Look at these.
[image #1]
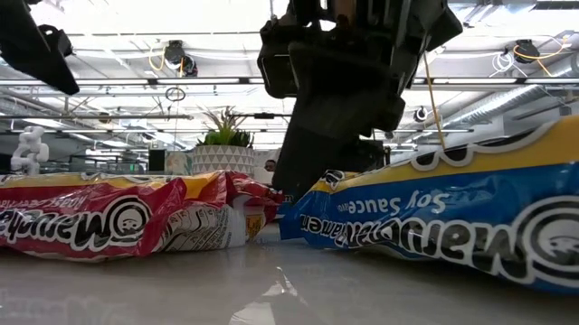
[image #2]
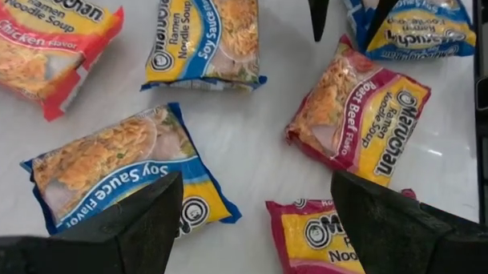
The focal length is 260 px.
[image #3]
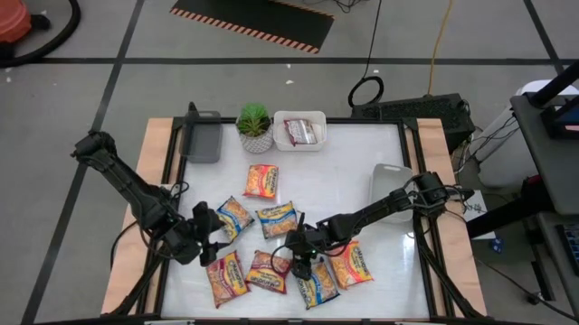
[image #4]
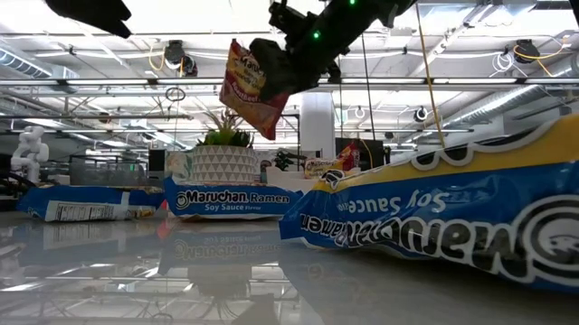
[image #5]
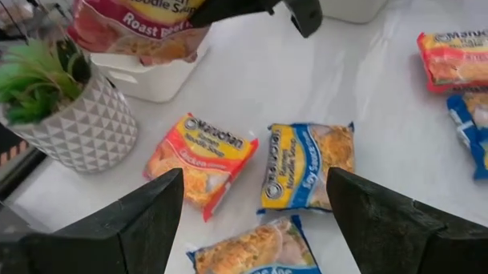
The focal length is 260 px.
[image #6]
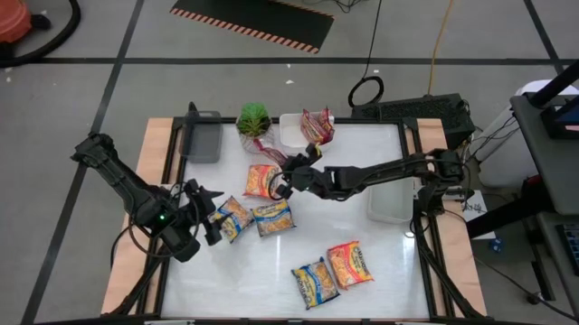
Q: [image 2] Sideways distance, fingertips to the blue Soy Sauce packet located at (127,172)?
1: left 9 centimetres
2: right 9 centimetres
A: 1
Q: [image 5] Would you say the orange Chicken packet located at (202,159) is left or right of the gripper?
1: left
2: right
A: 1
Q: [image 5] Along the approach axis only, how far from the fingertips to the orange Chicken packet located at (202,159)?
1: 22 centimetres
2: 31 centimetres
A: 1
